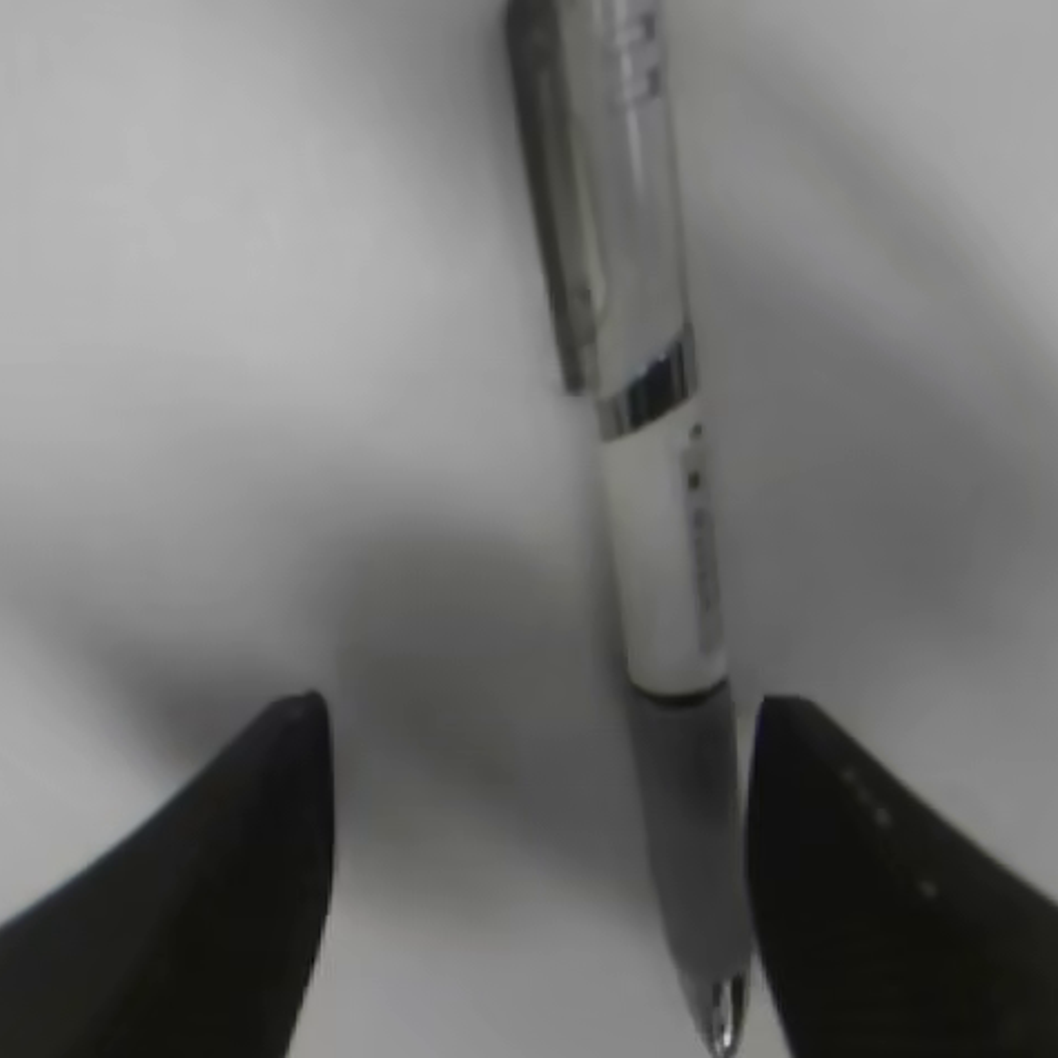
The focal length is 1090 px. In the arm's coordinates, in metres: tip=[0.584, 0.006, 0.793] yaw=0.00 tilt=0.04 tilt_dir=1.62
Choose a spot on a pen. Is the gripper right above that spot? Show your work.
Pen: pixel (660, 569)
Going straight down, the gripper lands at: (534, 713)
Gap right in the picture ≈ 0.013 m
Gap up in the picture ≈ 0.022 m
Picture right, in the arm's axes = (cos(yaw), sin(yaw)) = (cos(0.00), sin(0.00)) = (1.000, 0.000)
Picture up, in the arm's axes = (-sin(yaw), cos(yaw)) = (0.000, 1.000)
Move = gap right × picture right + gap up × picture up = 0.013 × (1.000, 0.000) + 0.022 × (0.000, 1.000) = (0.013, 0.022) m
Target = tip + move = (0.584, 0.006) + (0.013, 0.022) = (0.597, 0.028) m
Length of the move = √(0.013² + 0.022²) = 0.026 m
Lined up (within 0.02 m)? 0.026 ≥ 0.02, so no
